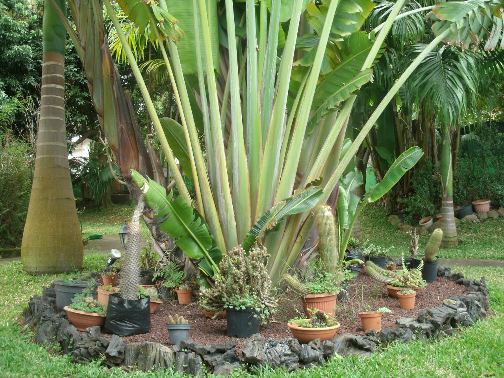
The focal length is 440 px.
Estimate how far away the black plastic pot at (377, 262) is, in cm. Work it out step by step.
Endpoints: (369, 260), (385, 260)
Real size ≈ 25.6 cm
Apparent size = 385 - 369 = 16 px
Distance = focal length · real size / apparent size = 440 · 25.6 / 16 = 704.0 cm
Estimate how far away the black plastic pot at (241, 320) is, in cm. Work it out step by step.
Endpoints: (226, 321), (260, 321)
Real size ≈ 30.9 cm
Apparent size = 260 - 226 = 34 px
Distance = focal length · real size / apparent size = 440 · 30.9 / 34 = 399.9 cm
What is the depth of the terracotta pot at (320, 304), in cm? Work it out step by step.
Endpoints: (302, 306), (336, 304)
Real size ≈ 33.7 cm
Apparent size = √((336 - 302)² + (306 - 304)²) = 34 px
Distance = focal length · real size / apparent size = 440 · 33.7 / 34 = 436.1 cm
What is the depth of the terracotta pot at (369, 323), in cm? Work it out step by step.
Endpoints: (358, 315), (381, 315)
Real size ≈ 22.3 cm
Apparent size = 381 - 358 = 23 px
Distance = focal length · real size / apparent size = 440 · 22.3 / 23 = 426.6 cm
